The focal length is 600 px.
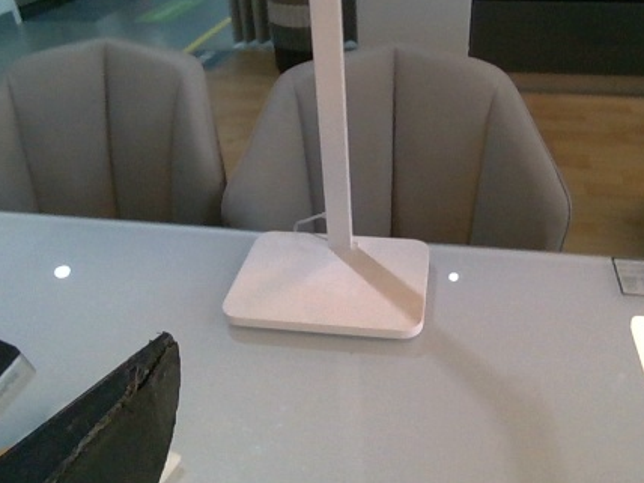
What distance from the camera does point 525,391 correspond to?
0.57m

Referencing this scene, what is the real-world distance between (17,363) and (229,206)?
1.841 ft

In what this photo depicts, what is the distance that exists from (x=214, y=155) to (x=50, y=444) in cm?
94.0

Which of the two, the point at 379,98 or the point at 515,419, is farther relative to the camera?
the point at 379,98

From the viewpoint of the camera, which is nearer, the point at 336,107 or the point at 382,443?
the point at 382,443

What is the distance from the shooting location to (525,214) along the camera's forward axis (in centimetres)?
87.4

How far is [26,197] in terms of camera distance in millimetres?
1053

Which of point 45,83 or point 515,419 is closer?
point 515,419

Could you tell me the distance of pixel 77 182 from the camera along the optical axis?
1.06 m

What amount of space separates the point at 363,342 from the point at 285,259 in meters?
0.17

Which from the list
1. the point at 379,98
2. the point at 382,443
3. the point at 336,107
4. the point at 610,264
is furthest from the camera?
the point at 379,98

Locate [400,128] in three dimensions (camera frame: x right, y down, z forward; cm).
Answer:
(12.7, -18.1, 94.8)

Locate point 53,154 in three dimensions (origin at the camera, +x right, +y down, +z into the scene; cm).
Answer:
(-44.9, -14.7, 104.2)

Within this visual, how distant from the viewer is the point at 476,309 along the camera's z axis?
0.68 meters

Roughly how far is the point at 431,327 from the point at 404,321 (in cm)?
3.5

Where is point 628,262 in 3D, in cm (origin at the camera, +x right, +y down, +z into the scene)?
(38.8, 2.7, 72.7)

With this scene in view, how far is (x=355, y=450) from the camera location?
0.54m

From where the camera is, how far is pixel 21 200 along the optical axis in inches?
41.24

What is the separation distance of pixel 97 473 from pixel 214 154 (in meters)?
0.94

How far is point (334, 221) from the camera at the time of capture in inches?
29.18

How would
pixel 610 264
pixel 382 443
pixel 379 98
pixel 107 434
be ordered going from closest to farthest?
1. pixel 107 434
2. pixel 382 443
3. pixel 610 264
4. pixel 379 98

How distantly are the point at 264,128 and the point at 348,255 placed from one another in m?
0.29

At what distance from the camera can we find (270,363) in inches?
24.88
